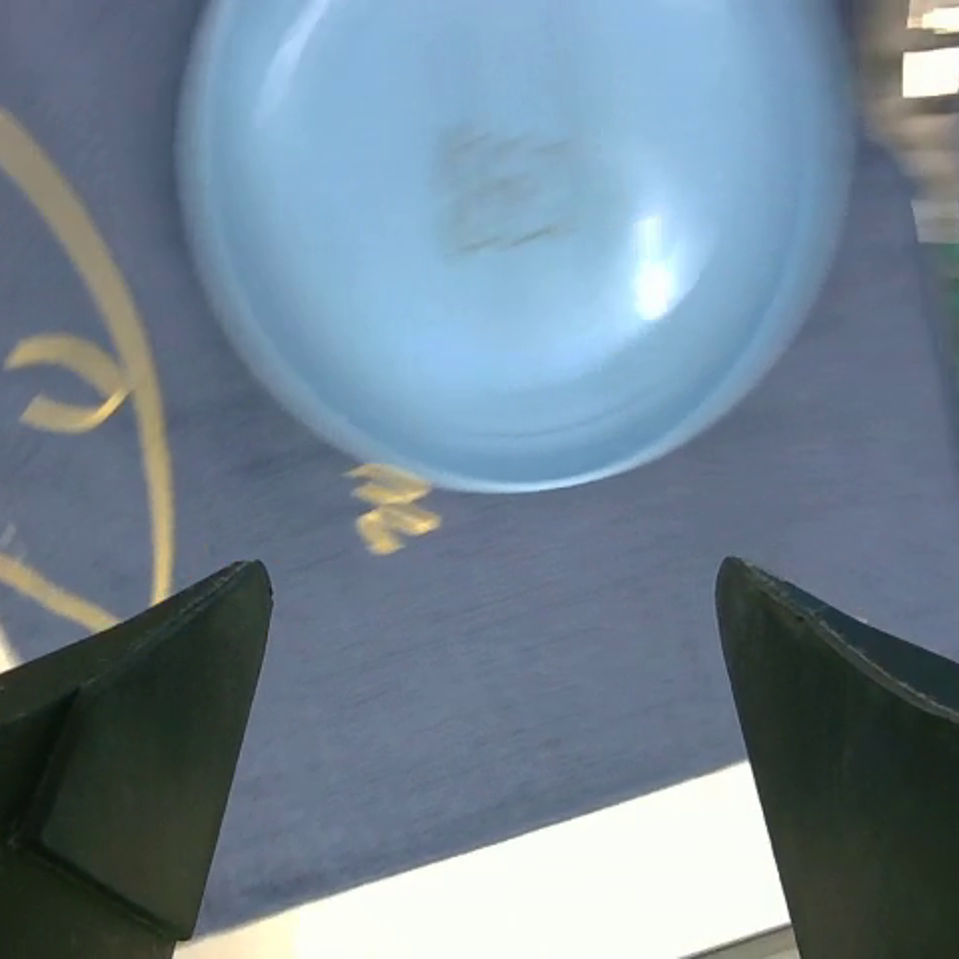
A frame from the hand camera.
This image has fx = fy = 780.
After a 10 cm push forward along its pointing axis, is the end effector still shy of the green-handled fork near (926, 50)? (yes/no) yes
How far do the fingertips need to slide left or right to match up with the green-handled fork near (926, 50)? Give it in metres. Probably 0.140 m to the right.
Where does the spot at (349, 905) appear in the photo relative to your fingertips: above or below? The spot at (349, 905) appears below the fingertips in the photo.
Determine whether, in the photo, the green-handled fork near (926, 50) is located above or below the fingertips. The green-handled fork near (926, 50) appears above the fingertips in the photo.
